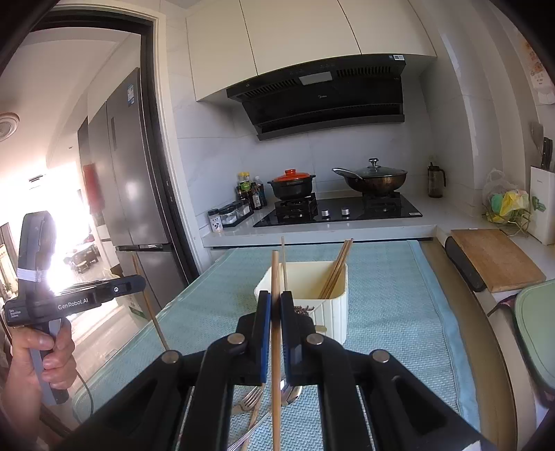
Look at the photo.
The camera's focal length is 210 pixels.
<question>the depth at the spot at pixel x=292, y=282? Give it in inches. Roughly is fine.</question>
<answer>18</answer>
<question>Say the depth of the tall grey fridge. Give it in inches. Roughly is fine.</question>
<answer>36</answer>
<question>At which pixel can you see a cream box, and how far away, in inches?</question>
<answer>x=333, y=312, 12 in</answer>
